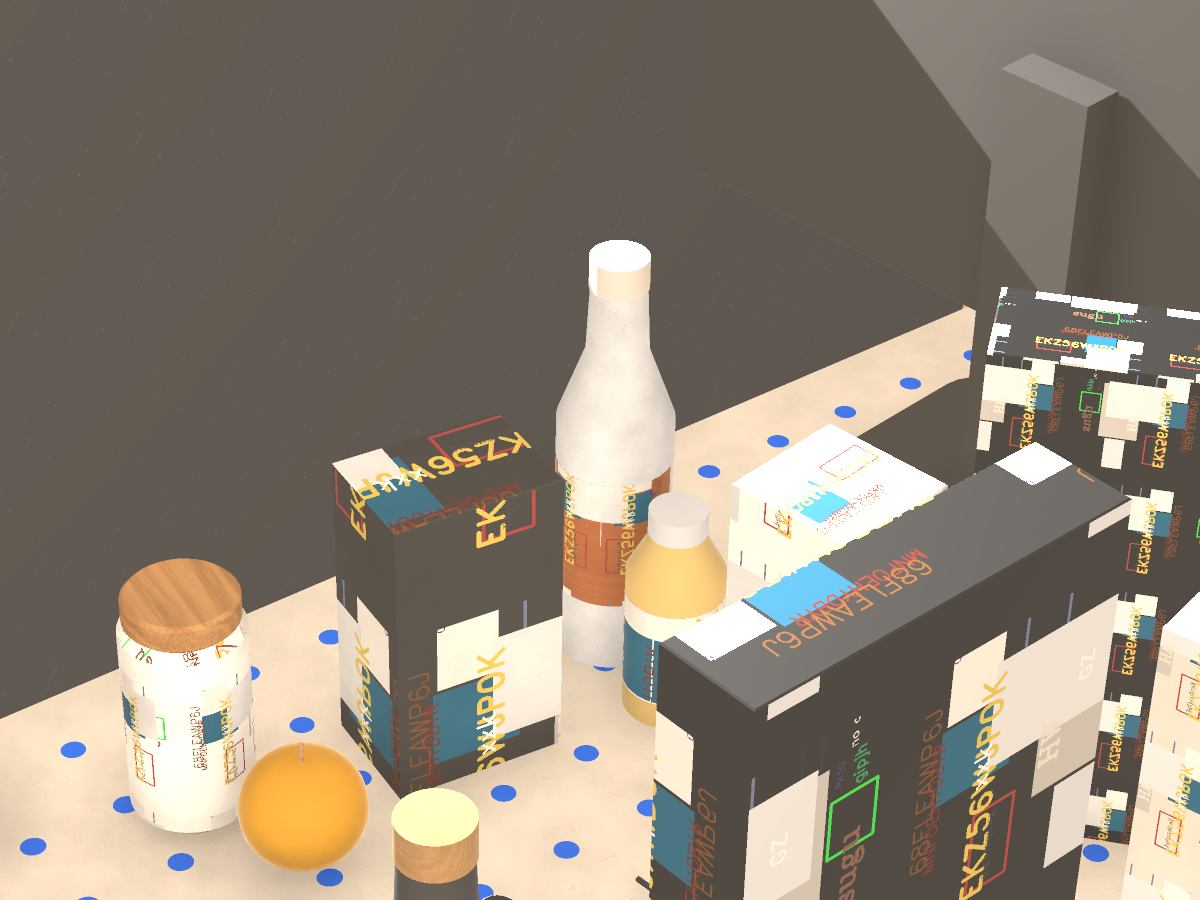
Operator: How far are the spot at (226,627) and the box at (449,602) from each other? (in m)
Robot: 0.11
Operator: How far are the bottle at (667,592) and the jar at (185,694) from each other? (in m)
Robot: 0.24
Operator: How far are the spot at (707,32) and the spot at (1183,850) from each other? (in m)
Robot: 0.69
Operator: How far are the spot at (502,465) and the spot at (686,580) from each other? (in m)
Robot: 0.12
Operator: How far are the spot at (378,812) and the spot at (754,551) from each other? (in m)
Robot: 0.24
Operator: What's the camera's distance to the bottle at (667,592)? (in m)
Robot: 1.53
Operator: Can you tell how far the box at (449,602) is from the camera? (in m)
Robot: 1.48
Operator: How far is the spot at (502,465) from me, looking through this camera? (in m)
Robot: 1.49
